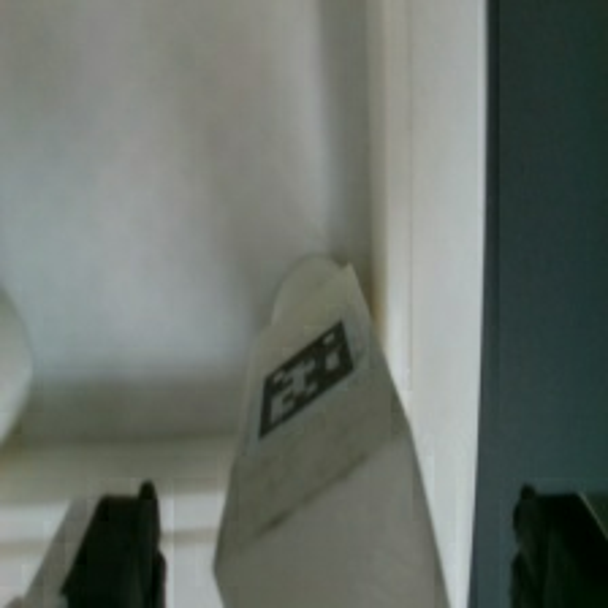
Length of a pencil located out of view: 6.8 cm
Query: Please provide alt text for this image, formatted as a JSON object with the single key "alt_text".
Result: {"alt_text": "Blurry close view of a pale tapering object with a black-and-white coded marker, beside a white raised edge and a dark blue-grey area"}
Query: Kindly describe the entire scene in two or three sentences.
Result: A pale grey, tapering object with a black-and-white coded marker extends upward from the bottom of the view, in front of a whitish panel bordered by raised edges. A dark blue-grey area fills the right side, and part of a rounded pale object appears at the left edge. Dark gripper parts are visible in the two lower corners.
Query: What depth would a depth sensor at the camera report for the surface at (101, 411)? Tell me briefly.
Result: I'd estimate 0.15 m.
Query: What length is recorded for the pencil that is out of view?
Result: The recorded length of the pencil is 6.8 cm.
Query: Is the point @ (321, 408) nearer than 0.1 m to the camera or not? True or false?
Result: true
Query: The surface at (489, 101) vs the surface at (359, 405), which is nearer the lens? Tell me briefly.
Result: Closer: the surface at (359, 405)
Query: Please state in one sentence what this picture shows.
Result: The picture shows a pale, tapering object bearing a black-and-white square-patterned marker, set against a whitish recessed surface with a raised edge.
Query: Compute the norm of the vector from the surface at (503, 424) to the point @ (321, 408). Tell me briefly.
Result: My estimate is 0.11 m.
